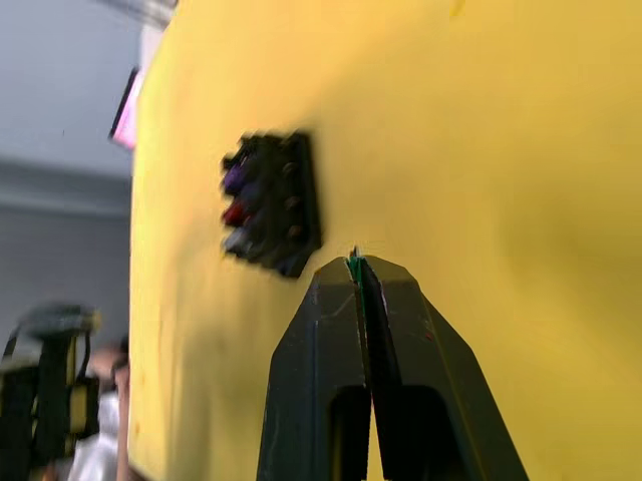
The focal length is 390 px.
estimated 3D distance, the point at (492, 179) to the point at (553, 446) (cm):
6.9
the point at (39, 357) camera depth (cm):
21.6
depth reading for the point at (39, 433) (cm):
20.4
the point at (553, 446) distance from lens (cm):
9.1
